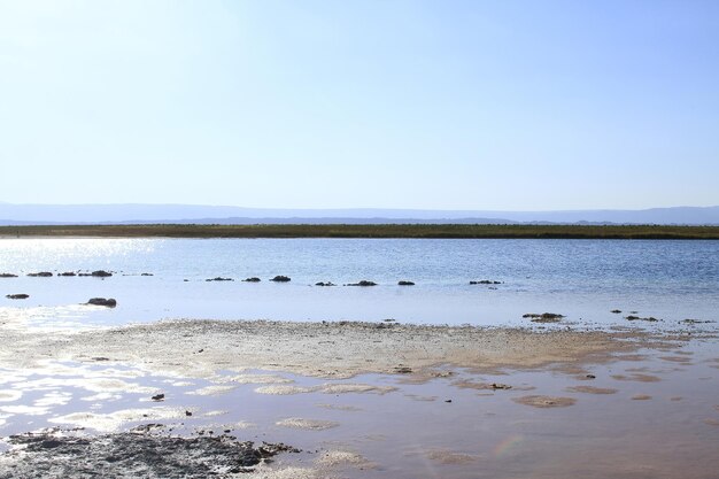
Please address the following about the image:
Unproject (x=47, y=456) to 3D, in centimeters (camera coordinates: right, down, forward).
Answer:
(-479, 333, 1120)

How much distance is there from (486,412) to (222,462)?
588 cm

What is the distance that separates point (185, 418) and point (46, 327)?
1497cm

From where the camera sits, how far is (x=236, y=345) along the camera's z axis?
23141 mm

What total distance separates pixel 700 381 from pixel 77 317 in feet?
76.4

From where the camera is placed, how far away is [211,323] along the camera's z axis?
28.2 metres

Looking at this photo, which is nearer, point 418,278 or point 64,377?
point 64,377

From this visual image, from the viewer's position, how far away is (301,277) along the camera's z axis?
54.1 m

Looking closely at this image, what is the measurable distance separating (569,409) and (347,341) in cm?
1010

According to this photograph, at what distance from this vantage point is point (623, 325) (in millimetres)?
28484

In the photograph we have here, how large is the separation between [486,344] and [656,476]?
12.4 metres

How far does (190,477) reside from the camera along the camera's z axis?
34.3 feet

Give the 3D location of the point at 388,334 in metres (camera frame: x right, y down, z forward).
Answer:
(1.03, 3.36, 25.72)

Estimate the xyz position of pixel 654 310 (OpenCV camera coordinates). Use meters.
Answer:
(13.69, 3.31, 33.91)

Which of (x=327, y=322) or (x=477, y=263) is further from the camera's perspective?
(x=477, y=263)

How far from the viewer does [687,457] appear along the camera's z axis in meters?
12.0

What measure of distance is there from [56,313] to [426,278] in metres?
27.9

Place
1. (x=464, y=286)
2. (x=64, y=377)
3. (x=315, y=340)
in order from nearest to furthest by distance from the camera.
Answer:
1. (x=64, y=377)
2. (x=315, y=340)
3. (x=464, y=286)

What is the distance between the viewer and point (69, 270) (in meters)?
64.9

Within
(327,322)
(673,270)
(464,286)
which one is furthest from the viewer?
(673,270)

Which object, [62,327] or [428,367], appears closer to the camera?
[428,367]

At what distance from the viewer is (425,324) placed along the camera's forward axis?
2870cm

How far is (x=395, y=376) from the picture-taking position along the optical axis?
1847 cm
